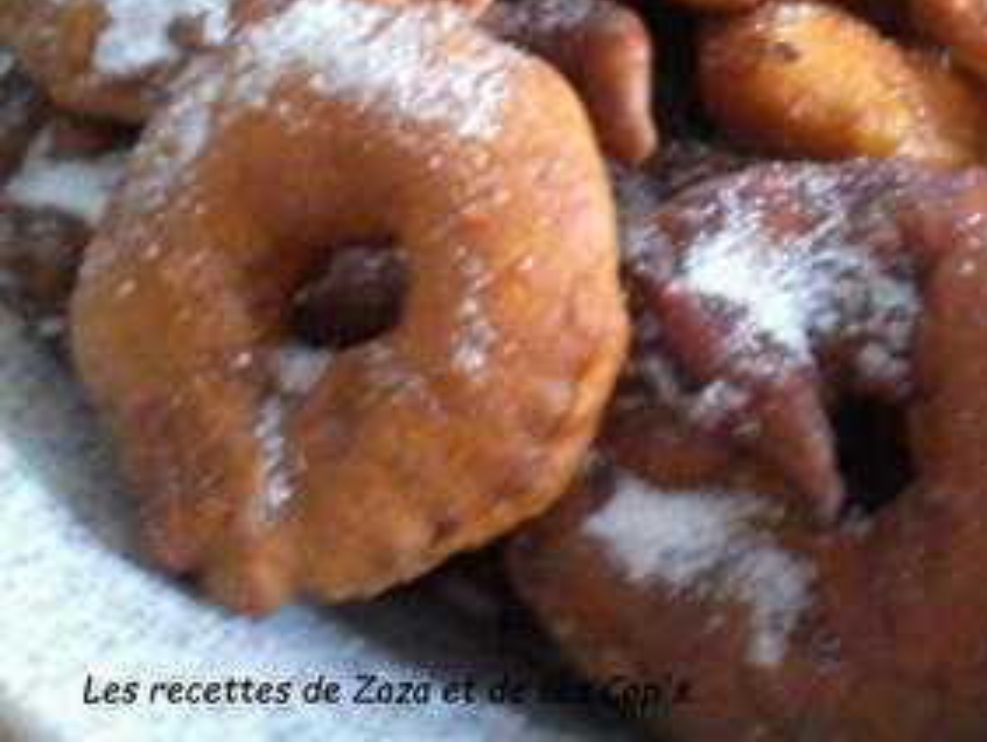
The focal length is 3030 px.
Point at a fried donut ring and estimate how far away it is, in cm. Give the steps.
Position in the image: (393, 400)
Endpoints: (239, 603), (456, 15)
Size in the image = √((456 − 239)² + (603 − 15)²) = 627 px
Actual size ≈ 8.3 cm
Distance = focal length × actual size ÷ size in the image = 3030 × 8.3 ÷ 627 = 40.1 cm
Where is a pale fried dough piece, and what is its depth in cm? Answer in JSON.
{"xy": [848, 92], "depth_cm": 44.3}
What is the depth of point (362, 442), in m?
0.394
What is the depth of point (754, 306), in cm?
41.1
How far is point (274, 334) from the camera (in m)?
0.412
